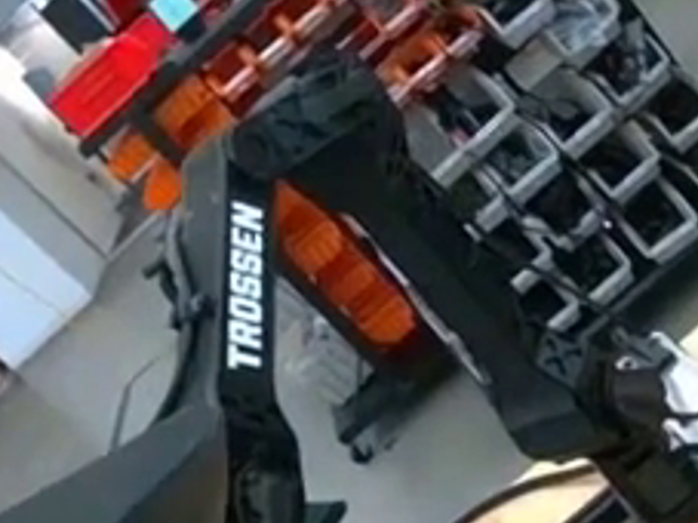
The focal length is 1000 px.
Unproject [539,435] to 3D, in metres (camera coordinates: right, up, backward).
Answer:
(0.128, -0.116, -0.656)

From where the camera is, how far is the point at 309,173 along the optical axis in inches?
23.46

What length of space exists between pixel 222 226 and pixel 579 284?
1.914m

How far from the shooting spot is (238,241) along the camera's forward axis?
0.509 metres

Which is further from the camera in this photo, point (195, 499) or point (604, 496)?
point (604, 496)

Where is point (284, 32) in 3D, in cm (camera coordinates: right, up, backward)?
(-14.1, 51.2, -223.2)

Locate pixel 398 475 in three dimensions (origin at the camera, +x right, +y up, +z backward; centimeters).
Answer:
(13.5, -57.1, -264.7)

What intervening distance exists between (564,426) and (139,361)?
4176mm

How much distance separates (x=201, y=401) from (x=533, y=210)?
1.888 metres

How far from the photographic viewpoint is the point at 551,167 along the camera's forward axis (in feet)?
7.388

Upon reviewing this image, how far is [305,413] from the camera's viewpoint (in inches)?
132.63

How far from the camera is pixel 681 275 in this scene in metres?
2.325

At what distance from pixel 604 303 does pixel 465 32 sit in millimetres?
700

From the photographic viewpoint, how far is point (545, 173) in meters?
2.254

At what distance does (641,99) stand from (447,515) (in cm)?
106.6

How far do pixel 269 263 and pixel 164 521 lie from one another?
434 millimetres

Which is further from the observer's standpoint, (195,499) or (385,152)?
(385,152)

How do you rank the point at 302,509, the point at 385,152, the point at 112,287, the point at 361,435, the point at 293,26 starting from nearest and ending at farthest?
1. the point at 302,509
2. the point at 385,152
3. the point at 293,26
4. the point at 361,435
5. the point at 112,287

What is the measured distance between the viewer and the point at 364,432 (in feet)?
9.553

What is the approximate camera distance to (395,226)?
1.985ft

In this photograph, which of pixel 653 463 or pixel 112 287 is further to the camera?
pixel 112 287

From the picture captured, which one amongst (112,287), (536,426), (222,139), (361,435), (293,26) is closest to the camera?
(222,139)

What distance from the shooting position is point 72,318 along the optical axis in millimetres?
5361
